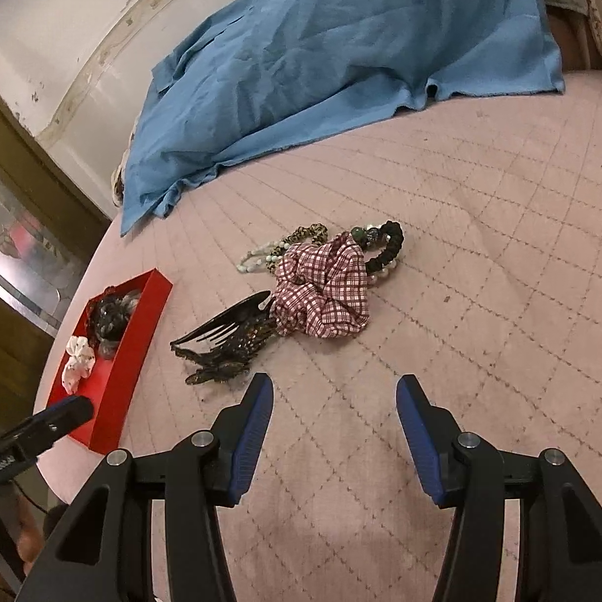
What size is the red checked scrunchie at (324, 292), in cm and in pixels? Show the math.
Actual size ~ 6.6 cm
Opposite edges: (316, 245), (321, 338)
Apparent size = sqrt((321 - 316)**2 + (338 - 245)**2) = 93 px
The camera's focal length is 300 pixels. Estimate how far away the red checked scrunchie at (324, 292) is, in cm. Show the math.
Depth = focal length * actual size / apparent size = 300 * 6.6 / 93 = 21.3 cm
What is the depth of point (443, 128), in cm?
30.5
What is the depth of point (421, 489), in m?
0.129
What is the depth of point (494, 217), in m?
0.207
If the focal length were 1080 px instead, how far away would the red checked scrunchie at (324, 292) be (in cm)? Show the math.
Depth = focal length * actual size / apparent size = 1080 * 6.6 / 93 = 76.6 cm
